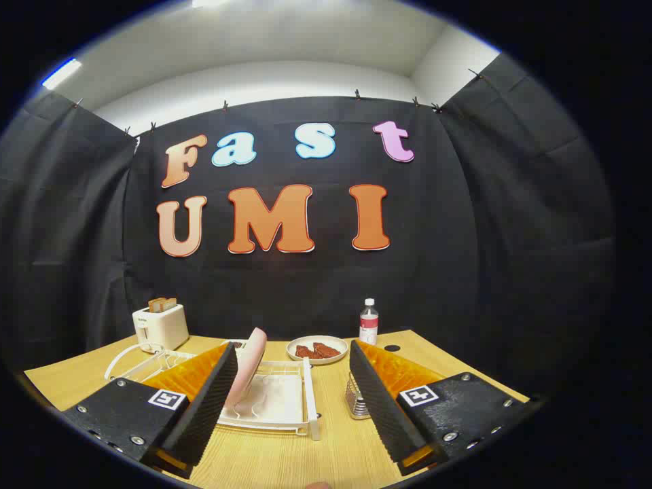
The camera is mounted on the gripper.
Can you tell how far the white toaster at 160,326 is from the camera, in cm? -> approx. 47.7 cm
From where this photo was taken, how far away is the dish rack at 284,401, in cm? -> approx. 33.7 cm
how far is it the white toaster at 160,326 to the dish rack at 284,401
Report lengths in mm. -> approx. 440 mm
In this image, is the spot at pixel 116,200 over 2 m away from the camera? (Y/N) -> N
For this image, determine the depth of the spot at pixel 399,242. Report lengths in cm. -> approx. 87.7 cm
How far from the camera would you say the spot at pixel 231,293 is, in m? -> approx. 0.820 m
